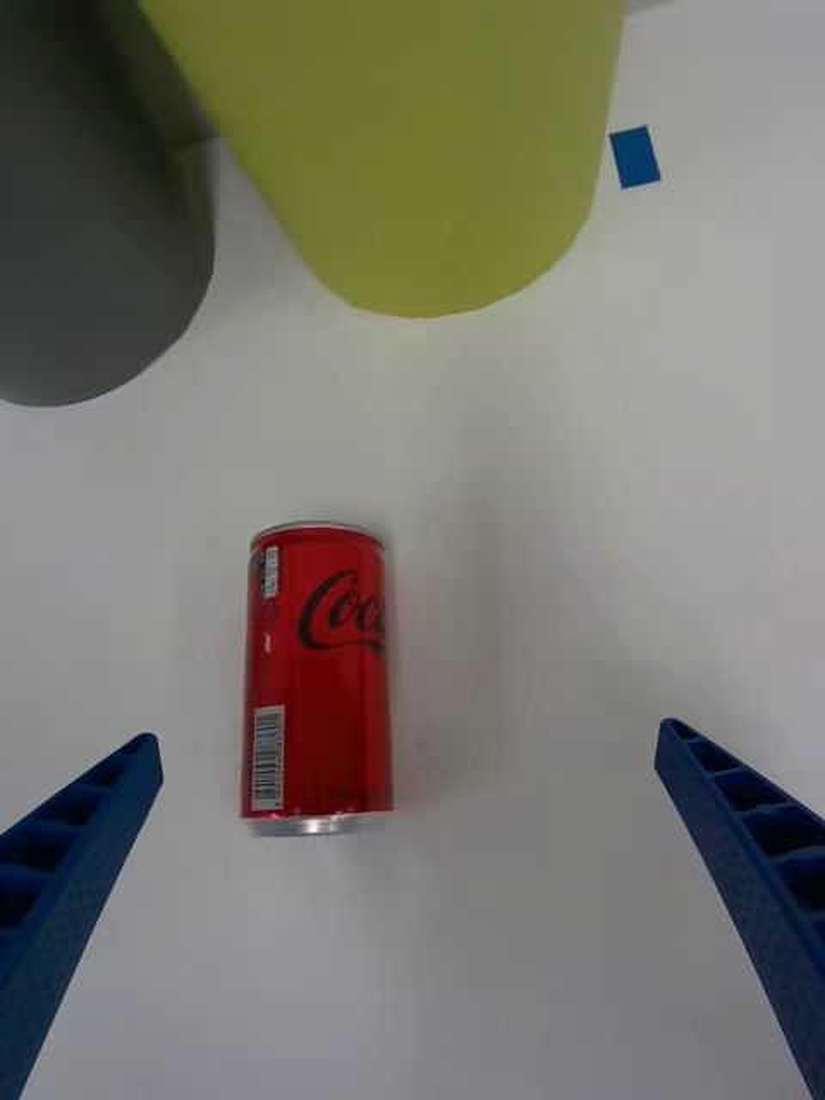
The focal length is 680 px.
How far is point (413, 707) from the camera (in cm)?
26.5
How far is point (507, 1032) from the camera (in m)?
0.222
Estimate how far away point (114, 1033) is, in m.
0.247
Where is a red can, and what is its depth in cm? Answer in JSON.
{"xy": [317, 731], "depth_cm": 21.8}
